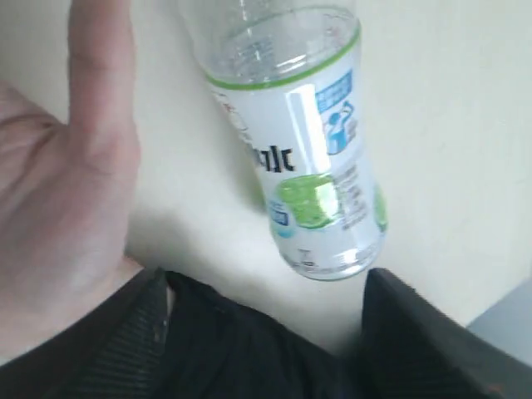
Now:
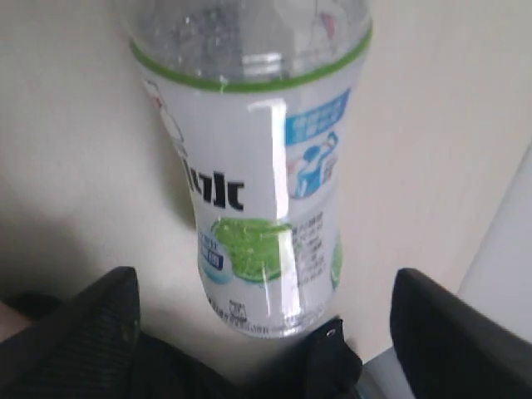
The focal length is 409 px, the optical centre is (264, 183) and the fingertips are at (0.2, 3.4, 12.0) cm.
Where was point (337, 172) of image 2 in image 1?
[361, 134]
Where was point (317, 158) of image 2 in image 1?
[339, 122]
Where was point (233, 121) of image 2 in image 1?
[276, 106]
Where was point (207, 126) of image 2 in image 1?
[261, 113]
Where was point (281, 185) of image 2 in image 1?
[317, 146]
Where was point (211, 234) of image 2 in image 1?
[276, 197]
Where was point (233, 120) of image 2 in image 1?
[276, 105]
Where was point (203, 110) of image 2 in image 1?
[257, 103]
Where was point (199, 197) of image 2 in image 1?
[263, 169]
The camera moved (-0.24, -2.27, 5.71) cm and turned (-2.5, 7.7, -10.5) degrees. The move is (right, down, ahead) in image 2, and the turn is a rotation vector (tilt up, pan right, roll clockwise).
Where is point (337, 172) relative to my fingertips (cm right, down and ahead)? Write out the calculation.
In image 1: (361, 134)
Lens distortion: small
Corrected for the turn = (361, 134) rotated by (2.5, -7.7, 10.5) degrees = (314, 130)
Shift in y = 130 − 172 = -42 px
Pixels from centre = 130 − 183 = -53 px
Depth = (focal length × move down − pixels from centre × move ahead) ÷ shift = (409 × (-2.27) − (-53) × 5.71) ÷ (-42) = (-928.43 − (-302.63)) ÷ (-42) = -625.8 ÷ (-42) = 14.9 cm
Right of the camera = (x − centre x) × depth ÷ focal length = (337 − 264) × 14.9 ÷ 409 = 2.7 cm
Down from the camera = (y − centre y) × depth ÷ focal length = (172 − 183) × 14.9 ÷ 409 = -0.4 cm
From the fingertips = (right, down, depth) − fingertips = (2.7, -0.4, 14.9) − (0.2, 3.4, 12.0) = (2.5, -3.8, 2.9) cm
Would the fingertips close on that exact spot? no
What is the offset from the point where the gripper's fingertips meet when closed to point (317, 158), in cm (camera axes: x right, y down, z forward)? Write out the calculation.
In image 1: (339, 122)
Lens distortion: small
Corrected for the turn = (339, 122) rotated by (2.5, -7.7, 10.5) degrees = (295, 115)
Shift in y = 115 − 158 = -43 px
Pixels from centre = 115 − 183 = -68 px
Depth = (focal length × move down − pixels from centre × move ahead) ÷ shift = (409 × (-2.27) − (-68) × 5.71) ÷ (-43) = (-928.43 − (-388.28)) ÷ (-43) = -540.15 ÷ (-43) = 12.6 cm
Right of the camera = (x − centre x) × depth ÷ focal length = (317 − 264) × 12.6 ÷ 409 = 1.6 cm
Down from the camera = (y − centre y) × depth ÷ focal length = (158 − 183) × 12.6 ÷ 409 = -0.8 cm
From the fingertips = (right, down, depth) − fingertips = (1.6, -0.8, 12.6) − (0.2, 3.4, 12.0) = (1.4, -4.2, 0.6) cm
Would the fingertips close on that exact spot? no
